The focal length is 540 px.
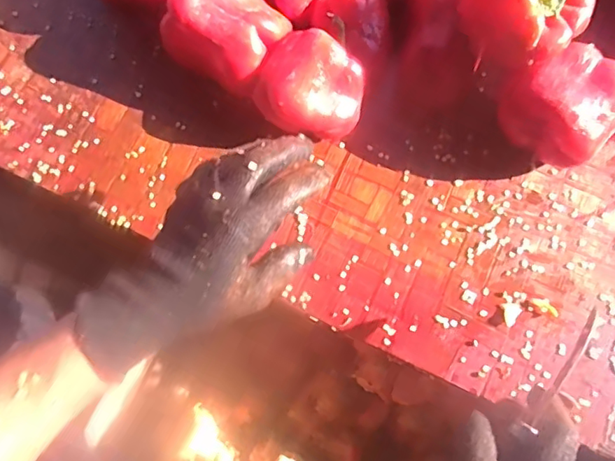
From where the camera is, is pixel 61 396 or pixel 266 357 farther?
pixel 266 357

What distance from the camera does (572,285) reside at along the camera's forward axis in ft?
1.38

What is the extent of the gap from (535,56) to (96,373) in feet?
1.17

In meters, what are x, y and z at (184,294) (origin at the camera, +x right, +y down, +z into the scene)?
(-0.070, 0.037, 0.305)

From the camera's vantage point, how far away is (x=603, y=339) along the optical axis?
408 mm

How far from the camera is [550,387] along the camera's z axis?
1.316 feet

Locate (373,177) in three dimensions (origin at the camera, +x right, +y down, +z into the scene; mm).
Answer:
(56, -45, 456)

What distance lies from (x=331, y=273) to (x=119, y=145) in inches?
8.67

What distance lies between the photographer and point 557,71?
0.39 metres

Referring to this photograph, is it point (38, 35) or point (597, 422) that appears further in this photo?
point (38, 35)

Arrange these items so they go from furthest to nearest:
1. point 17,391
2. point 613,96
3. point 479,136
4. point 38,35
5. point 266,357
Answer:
1. point 266,357
2. point 38,35
3. point 479,136
4. point 613,96
5. point 17,391

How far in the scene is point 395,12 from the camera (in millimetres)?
457

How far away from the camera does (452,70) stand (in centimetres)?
45.2

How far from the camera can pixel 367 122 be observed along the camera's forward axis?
46.9 cm

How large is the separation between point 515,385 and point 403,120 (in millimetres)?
232

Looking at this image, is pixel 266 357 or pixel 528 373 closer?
pixel 528 373

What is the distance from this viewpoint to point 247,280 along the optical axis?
31.7cm

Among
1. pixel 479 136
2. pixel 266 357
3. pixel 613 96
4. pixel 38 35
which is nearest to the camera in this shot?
pixel 613 96

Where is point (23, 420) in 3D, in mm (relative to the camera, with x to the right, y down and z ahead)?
(-151, 101, 286)

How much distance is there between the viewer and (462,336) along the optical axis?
0.41 metres

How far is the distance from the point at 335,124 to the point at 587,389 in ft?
0.91

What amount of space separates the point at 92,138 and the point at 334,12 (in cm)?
23.8

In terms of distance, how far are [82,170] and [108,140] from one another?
0.114 ft
